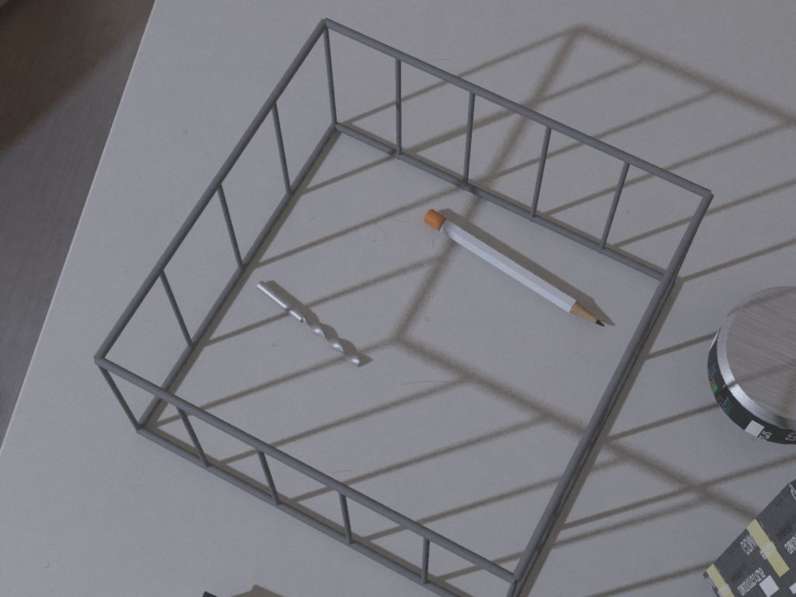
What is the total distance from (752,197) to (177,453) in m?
0.375

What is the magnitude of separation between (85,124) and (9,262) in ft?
0.700

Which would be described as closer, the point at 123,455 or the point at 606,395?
the point at 606,395

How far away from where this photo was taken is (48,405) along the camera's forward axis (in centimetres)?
76.1

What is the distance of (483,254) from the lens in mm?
789

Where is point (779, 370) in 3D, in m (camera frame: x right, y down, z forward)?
(0.208, 0.039, 0.729)

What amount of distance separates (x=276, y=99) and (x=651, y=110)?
257 mm

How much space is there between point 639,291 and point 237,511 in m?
0.266

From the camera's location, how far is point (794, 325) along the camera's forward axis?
0.739 metres

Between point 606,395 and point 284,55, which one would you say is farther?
point 284,55

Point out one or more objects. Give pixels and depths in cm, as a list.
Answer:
- pencil [507, 265]: 78.4 cm

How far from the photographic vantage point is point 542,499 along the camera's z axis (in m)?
0.737

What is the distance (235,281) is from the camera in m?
0.786

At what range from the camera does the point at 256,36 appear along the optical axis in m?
0.861

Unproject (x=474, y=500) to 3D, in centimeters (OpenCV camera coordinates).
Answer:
(4.2, 11.1, 73.7)

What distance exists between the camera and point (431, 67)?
71.6cm

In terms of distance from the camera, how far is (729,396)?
0.734 meters

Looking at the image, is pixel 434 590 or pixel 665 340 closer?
pixel 434 590
